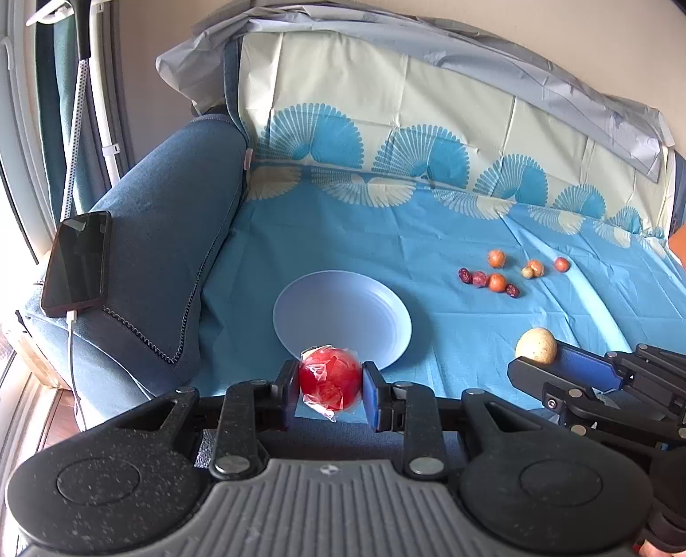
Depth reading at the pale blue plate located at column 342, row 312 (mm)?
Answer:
486mm
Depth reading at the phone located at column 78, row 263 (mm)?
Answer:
265mm
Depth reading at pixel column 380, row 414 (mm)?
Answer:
99mm
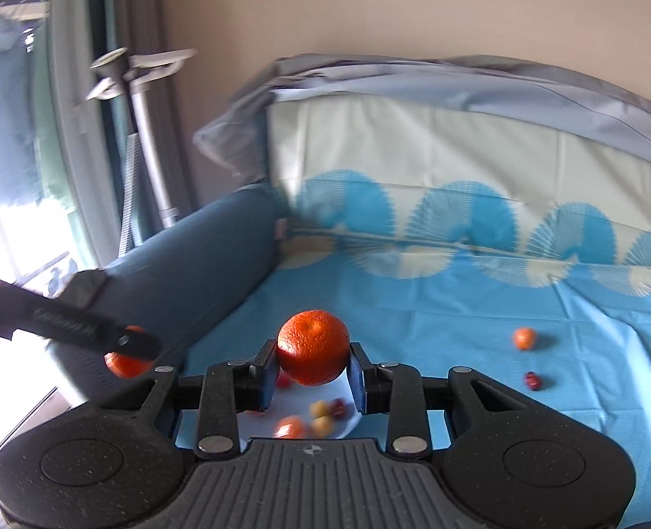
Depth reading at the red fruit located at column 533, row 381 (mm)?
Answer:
378mm
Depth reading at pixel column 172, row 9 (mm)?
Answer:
824mm
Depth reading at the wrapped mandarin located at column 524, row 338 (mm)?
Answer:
443mm
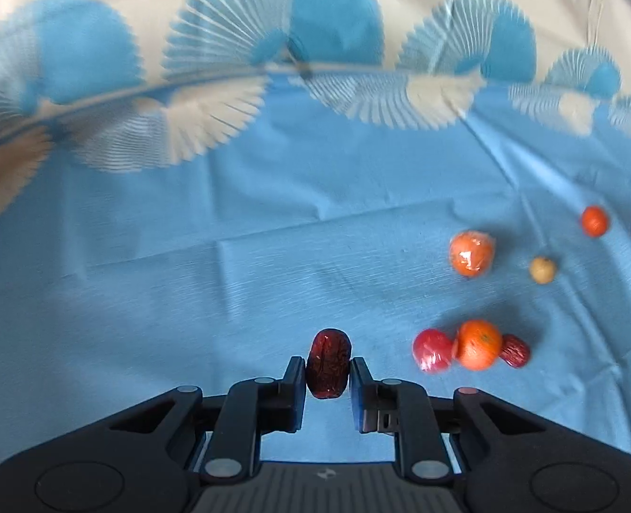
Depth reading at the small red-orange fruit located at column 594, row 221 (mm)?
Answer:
305mm
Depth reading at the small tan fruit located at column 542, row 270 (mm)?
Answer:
273mm
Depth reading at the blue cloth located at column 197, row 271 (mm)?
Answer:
269mm
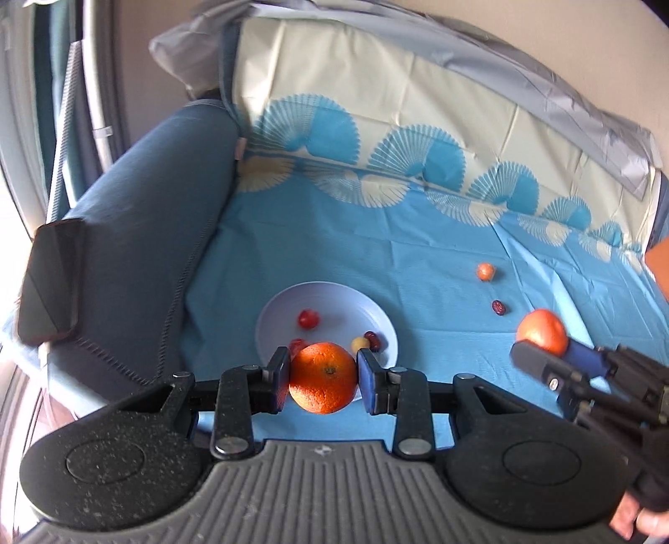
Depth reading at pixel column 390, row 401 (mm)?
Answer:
99mm
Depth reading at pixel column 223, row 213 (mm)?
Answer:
597mm
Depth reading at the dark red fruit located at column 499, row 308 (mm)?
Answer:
521mm
